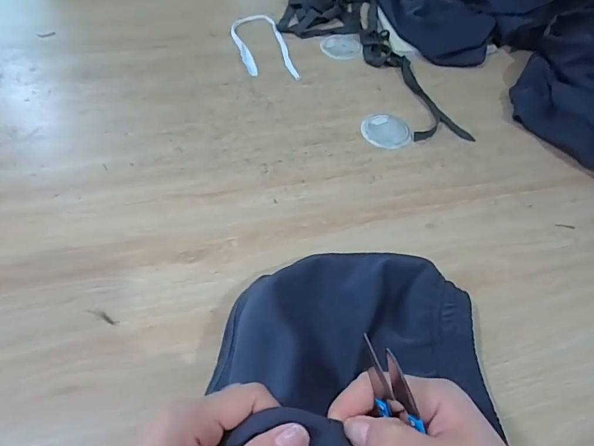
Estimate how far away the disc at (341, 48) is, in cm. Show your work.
Opposite edges: (320, 48), (362, 47)
Physical span: about 6.7 cm
Apparent span = sqrt((362 - 320)^2 + (48 - 47)^2) = 42 px
Focal length: about 420 px
Depth = focal length * physical span / apparent span = 420 * 6.7 / 42 = 67.0 cm
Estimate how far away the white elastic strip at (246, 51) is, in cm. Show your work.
Opposite edges: (267, 16), (295, 79)
Physical span: about 10.8 cm
Apparent span = sqrt((295 - 267)^2 + (79 - 16)^2) = 69 px
Depth = focal length * physical span / apparent span = 420 * 10.8 / 69 = 65.7 cm
